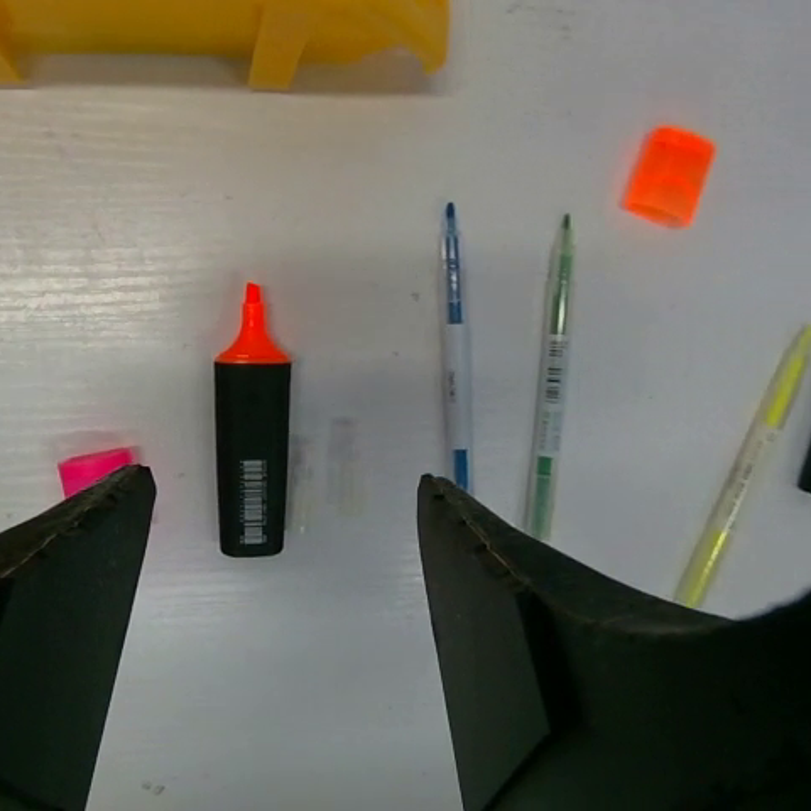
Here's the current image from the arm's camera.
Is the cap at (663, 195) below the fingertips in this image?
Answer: No.
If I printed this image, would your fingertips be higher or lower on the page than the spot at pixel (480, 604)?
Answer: In the image, the fingertips appear higher than the spot at pixel (480, 604).
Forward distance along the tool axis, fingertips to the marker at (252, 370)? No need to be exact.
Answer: 8 centimetres.
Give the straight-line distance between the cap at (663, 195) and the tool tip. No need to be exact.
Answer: 20 centimetres in a straight line.
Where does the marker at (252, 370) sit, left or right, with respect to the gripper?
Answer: Left, that's it.
